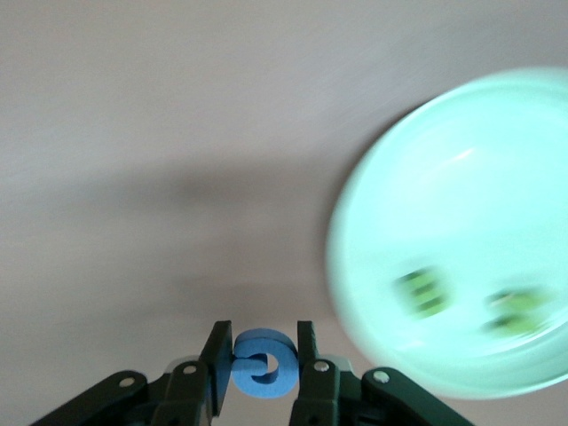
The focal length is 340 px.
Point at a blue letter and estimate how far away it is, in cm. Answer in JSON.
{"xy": [262, 373], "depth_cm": 14.9}
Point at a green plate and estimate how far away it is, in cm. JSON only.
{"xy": [447, 177], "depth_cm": 21.5}
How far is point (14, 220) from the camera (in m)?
0.232
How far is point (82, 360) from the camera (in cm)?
25.4
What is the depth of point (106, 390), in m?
0.103
